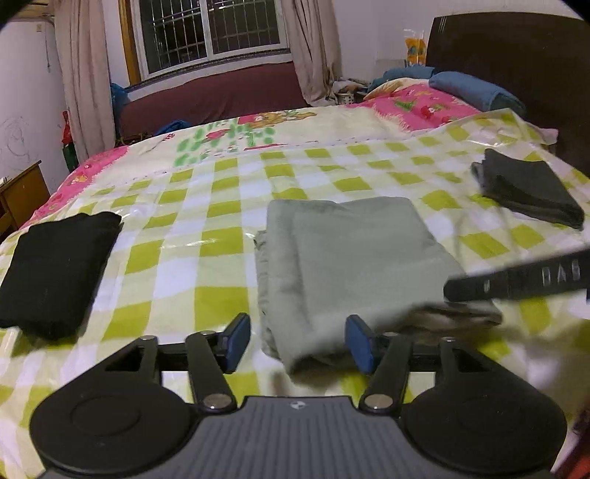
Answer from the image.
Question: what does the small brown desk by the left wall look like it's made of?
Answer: wood, by the look of it

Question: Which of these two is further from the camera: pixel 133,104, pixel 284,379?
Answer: Pixel 133,104, I'd say.

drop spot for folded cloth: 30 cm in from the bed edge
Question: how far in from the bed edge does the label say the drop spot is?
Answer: 30 cm

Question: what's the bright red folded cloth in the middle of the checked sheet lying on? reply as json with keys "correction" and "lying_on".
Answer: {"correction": "the folded cloth in the middle is grey, not bright red", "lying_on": "the checked sheet"}

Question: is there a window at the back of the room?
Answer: yes, there's a window with bars on the back wall.

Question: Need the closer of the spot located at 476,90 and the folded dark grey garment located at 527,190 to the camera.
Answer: Closer: the folded dark grey garment

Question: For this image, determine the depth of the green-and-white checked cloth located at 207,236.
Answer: I'd say 35.8 cm.

